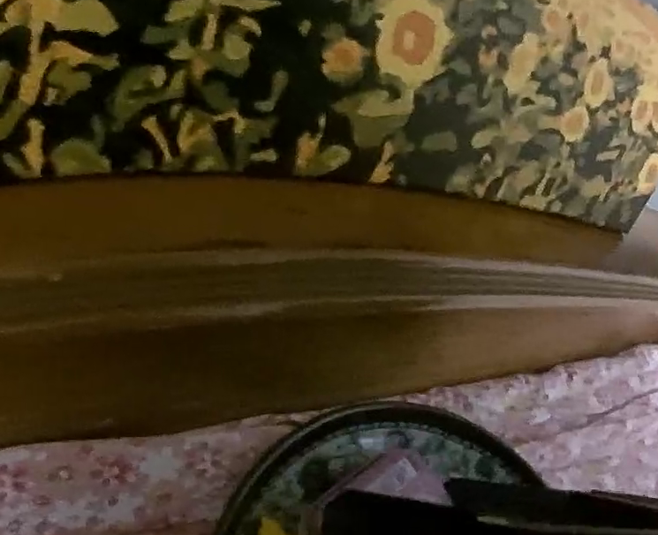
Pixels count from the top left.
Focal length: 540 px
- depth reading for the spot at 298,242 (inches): 6
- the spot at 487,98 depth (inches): 7
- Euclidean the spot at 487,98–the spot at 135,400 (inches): 6
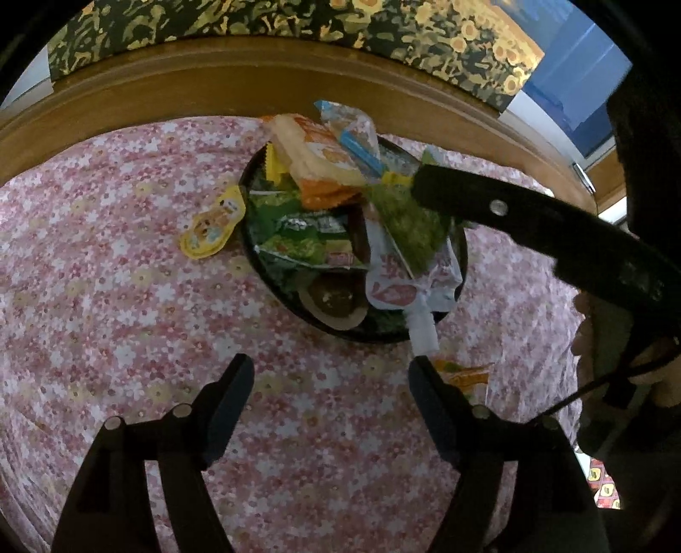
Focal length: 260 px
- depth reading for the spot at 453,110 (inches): 7
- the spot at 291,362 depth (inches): 5
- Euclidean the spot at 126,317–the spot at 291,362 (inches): 4
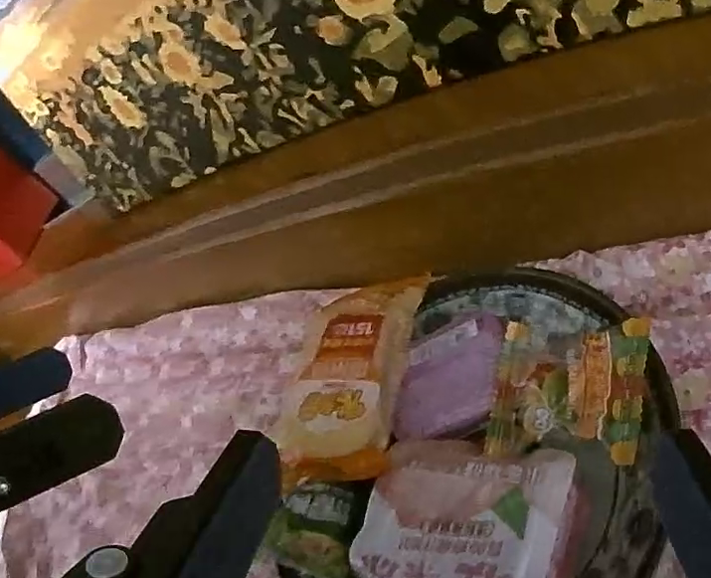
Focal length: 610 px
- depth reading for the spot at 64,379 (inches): 9
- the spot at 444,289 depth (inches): 10
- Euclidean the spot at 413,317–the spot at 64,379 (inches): 6
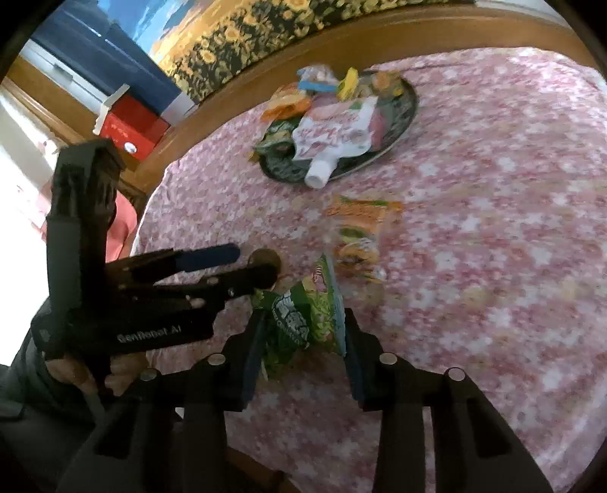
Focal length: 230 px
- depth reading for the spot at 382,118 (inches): 6
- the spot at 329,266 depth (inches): 5
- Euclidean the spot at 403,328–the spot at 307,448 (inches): 3
